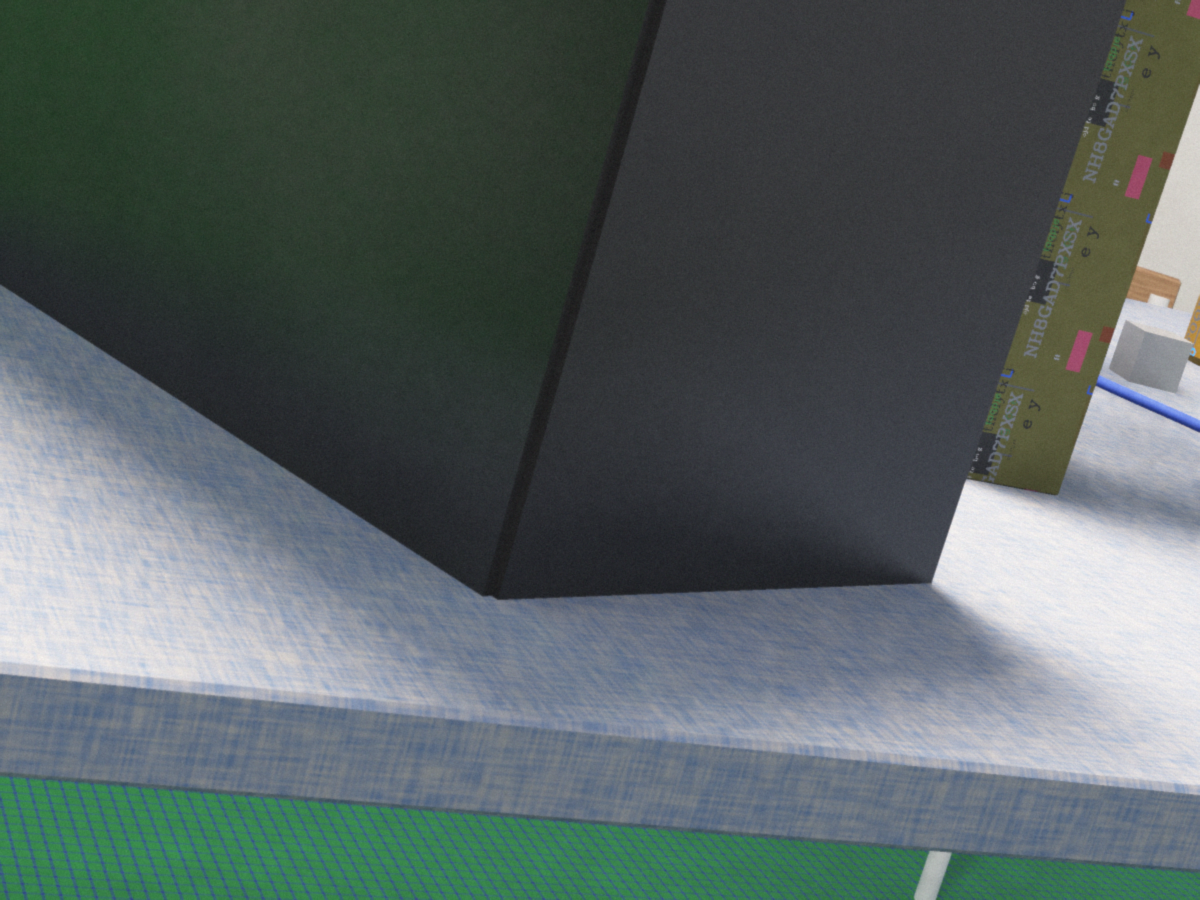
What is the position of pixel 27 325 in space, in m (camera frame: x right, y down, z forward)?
(-0.198, -0.043, 0.733)

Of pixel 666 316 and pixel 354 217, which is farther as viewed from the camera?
pixel 354 217

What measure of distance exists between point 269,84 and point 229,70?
0.074 feet

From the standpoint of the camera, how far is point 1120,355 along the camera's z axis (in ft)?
4.466

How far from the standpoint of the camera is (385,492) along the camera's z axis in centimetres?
62.1

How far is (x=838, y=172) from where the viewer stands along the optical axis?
623mm

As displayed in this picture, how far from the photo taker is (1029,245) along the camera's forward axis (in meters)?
0.703

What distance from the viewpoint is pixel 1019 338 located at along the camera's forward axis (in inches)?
35.66

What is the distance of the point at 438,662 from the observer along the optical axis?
53.2 cm

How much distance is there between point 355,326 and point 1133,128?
406mm

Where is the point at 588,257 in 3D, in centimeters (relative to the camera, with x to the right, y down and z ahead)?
(-0.3, -5.2, 56.9)

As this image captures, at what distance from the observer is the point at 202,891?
230.5 cm

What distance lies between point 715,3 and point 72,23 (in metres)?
0.286

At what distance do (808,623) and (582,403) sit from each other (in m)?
0.116

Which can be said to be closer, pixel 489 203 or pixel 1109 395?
pixel 489 203

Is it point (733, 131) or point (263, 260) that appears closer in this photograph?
point (733, 131)

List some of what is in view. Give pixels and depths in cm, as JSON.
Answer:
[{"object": "cube", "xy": [1150, 356], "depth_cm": 133.9}]

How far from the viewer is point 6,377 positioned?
66.6 cm
